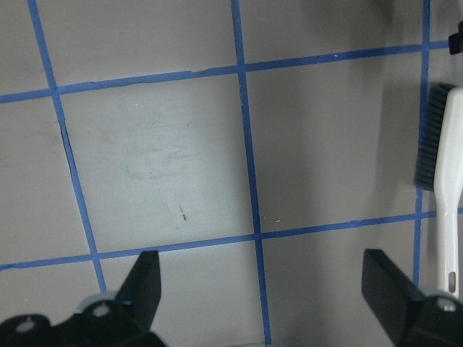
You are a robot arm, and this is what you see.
Question: In this wrist-cam shot, is the handle at x=449, y=165 right of the fingers? Format: JSON
Answer: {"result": true}

Question: How far to go forward till I'm level with the handle at x=449, y=165 (m)? Format: JSON
Answer: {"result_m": 0.274}

